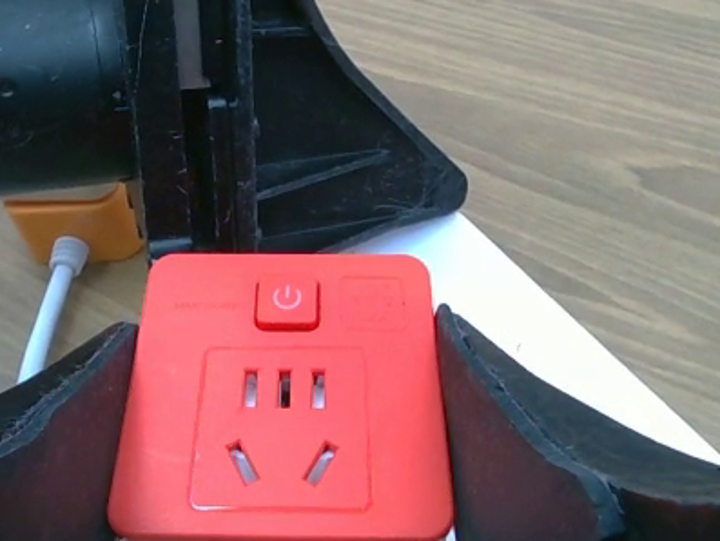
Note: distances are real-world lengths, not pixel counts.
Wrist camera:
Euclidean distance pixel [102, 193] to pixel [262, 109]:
0.12 metres.
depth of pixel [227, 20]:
0.15 metres.
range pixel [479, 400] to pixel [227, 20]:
0.09 metres.
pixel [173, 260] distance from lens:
0.14 metres.
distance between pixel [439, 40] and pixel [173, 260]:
0.25 metres.
